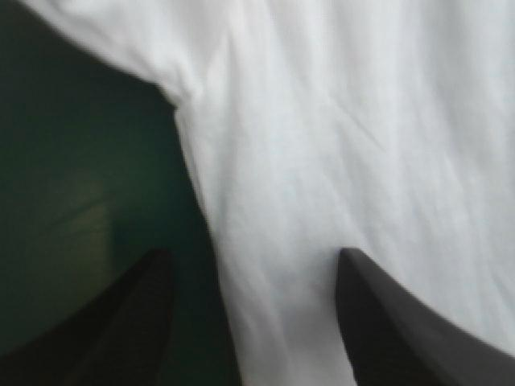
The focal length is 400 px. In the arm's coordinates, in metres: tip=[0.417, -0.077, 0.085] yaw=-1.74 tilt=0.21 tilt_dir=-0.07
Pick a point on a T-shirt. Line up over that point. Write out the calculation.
T-shirt: at (342, 122)
Where the gripper would land: (259, 277)
Error right in the picture ≈ 0.025 m
Error up in the picture ≈ 0.046 m
Picture right, in the arm's axes = (cos(yaw), sin(yaw)) = (cos(-1.74), sin(-1.74)) = (-0.168, -0.986)
Picture up, in the arm's axes = (-sin(yaw), cos(yaw)) = (0.986, -0.168)
Move = error right × picture right + error up × picture up = 0.025 × (-0.168, -0.986) + 0.046 × (0.986, -0.168) = (0.041, -0.032) m
Goal = tip + move = (0.417, -0.077) + (0.041, -0.032) = (0.458, -0.109) m
Distance to move = √(0.041² + (-0.032)²) = 0.052 m
Lined up before moving (within 0.02 m)? 0.052 ≥ 0.02, so no
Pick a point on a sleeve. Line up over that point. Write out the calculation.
Sleeve: at (163, 42)
Where the gripper would land: (259, 277)
Error right in the picture ≈ -0.023 m
Error up in the picture ≈ 0.068 m
Picture right, in the arm's axes = (cos(yaw), sin(yaw)) = (cos(-1.74), sin(-1.74)) = (-0.168, -0.986)
Picture up, in the arm's axes = (-sin(yaw), cos(yaw)) = (0.986, -0.168)
Move = error right × picture right + error up × picture up = -0.023 × (-0.168, -0.986) + 0.068 × (0.986, -0.168) = (0.071, 0.011) m
Goal = tip + move = (0.417, -0.077) + (0.071, 0.011) = (0.488, -0.066) m
Distance to move = √(0.071² + 0.011²) = 0.072 m
Lined up before moving (within 0.02 m)? 0.072 ≥ 0.02, so no
